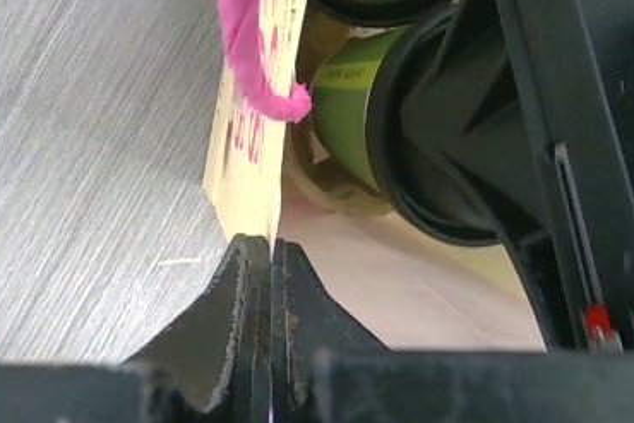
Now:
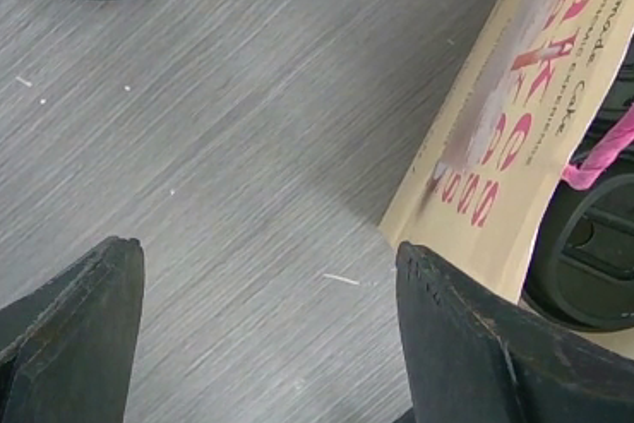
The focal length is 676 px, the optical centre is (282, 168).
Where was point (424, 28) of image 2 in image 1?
out of view
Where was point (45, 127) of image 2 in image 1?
out of view
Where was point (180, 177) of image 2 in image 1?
out of view
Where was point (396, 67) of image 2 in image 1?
[158, 12]
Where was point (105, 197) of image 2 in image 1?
out of view
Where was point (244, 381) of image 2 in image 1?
hidden
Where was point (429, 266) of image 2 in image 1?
on the gripper
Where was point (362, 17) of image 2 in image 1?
out of view
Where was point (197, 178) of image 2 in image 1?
out of view
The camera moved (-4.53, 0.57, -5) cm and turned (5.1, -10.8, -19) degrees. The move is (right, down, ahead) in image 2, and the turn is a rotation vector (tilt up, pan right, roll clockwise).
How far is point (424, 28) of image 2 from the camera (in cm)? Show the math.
Match in image 1: out of view, so can't triangulate
Depth ~ 42.9 cm
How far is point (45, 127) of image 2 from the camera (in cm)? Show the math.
Match in image 1: out of view, so can't triangulate
Depth ~ 43.6 cm
